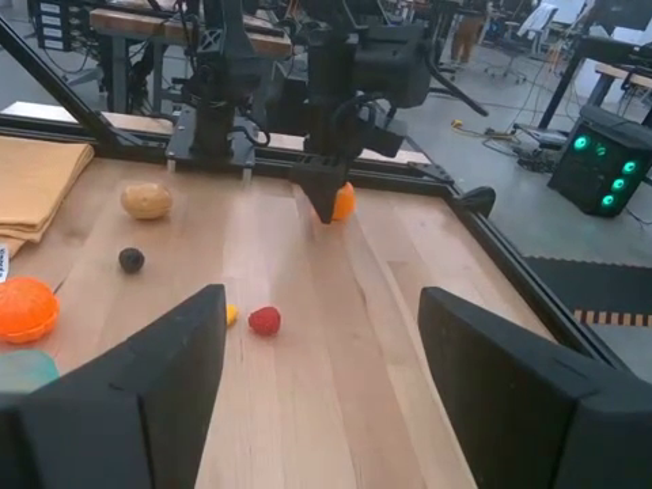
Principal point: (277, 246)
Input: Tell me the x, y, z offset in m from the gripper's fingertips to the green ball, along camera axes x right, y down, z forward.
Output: -0.147, -0.003, 0.304
